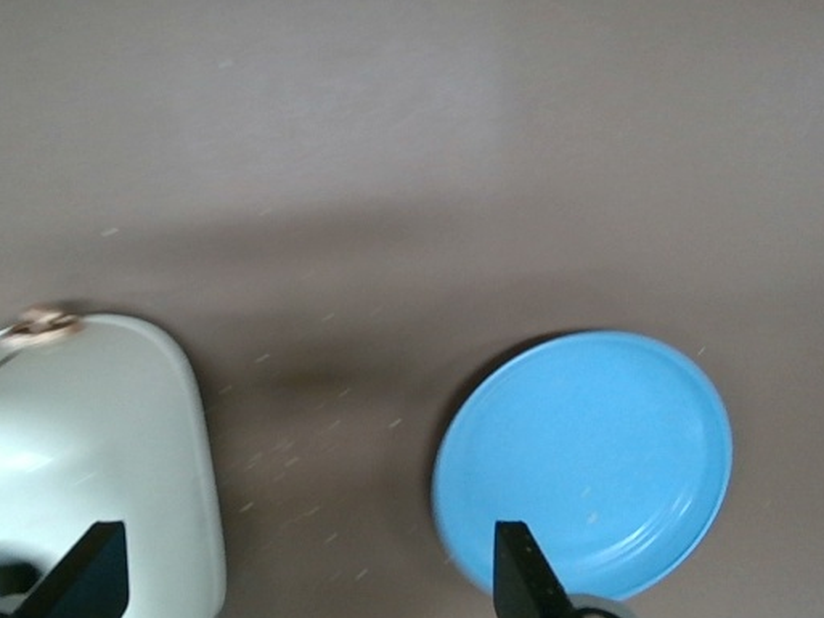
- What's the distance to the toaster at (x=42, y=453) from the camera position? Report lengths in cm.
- The toaster at (x=42, y=453) sits about 23.7 centimetres away.
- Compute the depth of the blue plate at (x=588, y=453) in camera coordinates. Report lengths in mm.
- 425 millimetres from the camera.
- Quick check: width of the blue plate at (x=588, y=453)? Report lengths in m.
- Approximately 0.203 metres.
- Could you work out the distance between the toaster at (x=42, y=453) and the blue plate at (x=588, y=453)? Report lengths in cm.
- It's about 34.1 centimetres.
